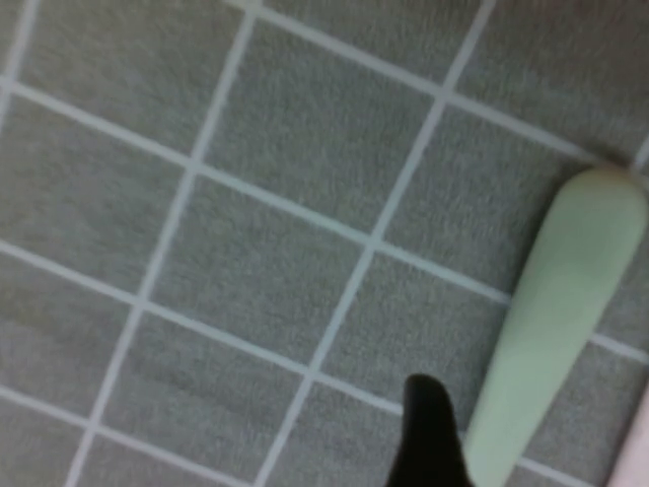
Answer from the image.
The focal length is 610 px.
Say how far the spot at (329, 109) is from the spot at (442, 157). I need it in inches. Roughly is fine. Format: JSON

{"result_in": 1}

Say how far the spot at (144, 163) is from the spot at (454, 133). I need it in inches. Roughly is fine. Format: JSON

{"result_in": 3}

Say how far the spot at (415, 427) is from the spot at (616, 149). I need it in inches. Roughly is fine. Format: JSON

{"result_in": 3}

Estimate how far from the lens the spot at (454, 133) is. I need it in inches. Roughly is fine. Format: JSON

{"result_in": 6}

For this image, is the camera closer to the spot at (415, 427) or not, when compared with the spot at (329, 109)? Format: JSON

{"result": true}

